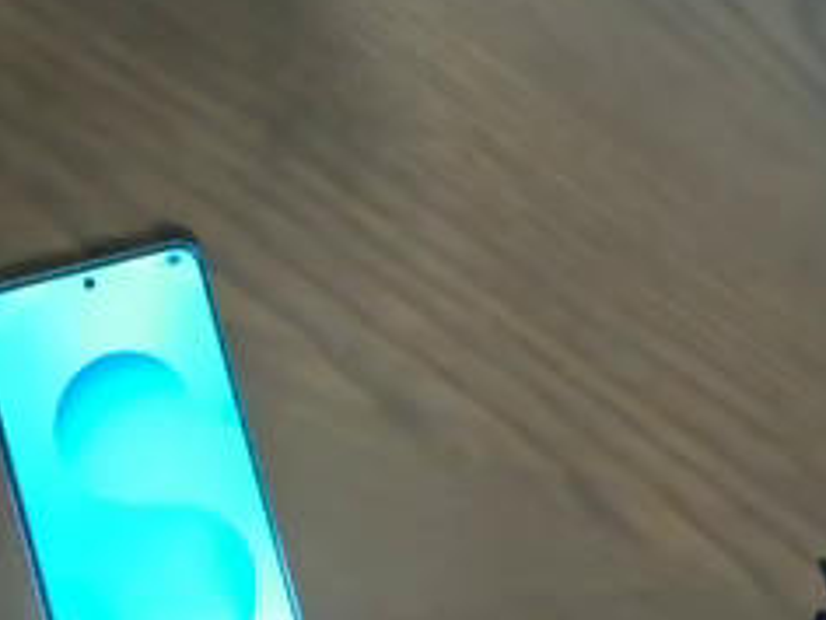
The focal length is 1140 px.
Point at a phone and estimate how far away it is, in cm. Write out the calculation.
Position in the image: (145, 513)
Opposite edges: (30, 553), (263, 489)
Size in pixels = √((263 − 30)² + (553 − 489)²) = 242 px
Real size ≈ 6.7 cm
Depth = focal length × real size ÷ size in pixels = 1140 × 6.7 ÷ 242 = 31.6 cm
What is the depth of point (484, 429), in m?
0.38
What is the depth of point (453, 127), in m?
0.40
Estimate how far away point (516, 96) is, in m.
0.41
